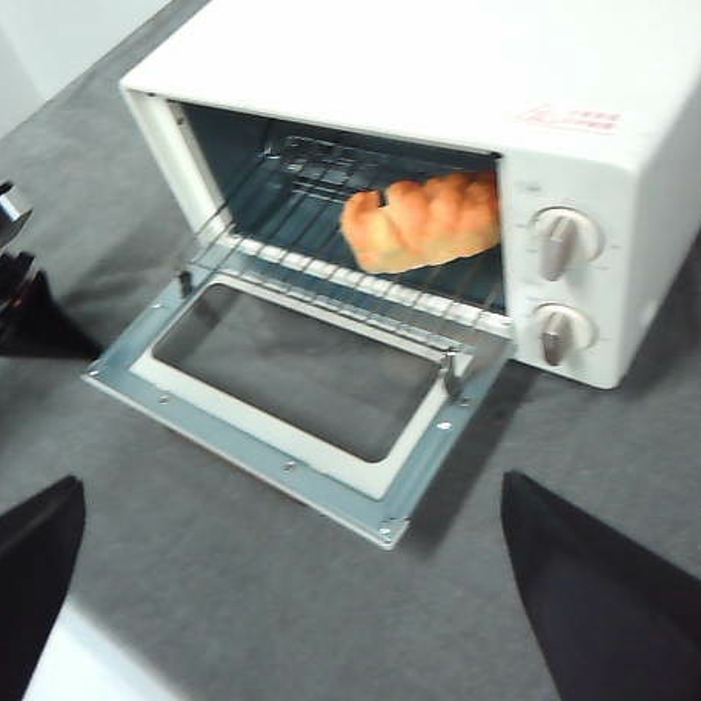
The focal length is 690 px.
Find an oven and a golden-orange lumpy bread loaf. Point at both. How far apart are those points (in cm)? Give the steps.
Oven: at (329, 82), depth ≈ 42.1 cm
Golden-orange lumpy bread loaf: at (431, 223), depth ≈ 44.8 cm
Difference across the image ≈ 10.6 cm
Depth difference = 44.8 − 42.1 = 2.7 cm
Straight-line distance = √(difference across the image² + depth difference²) = √(10.6² + 2.7²) = 10.9 cm
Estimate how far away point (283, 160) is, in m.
0.628
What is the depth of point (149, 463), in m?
0.535
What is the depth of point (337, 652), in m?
0.409
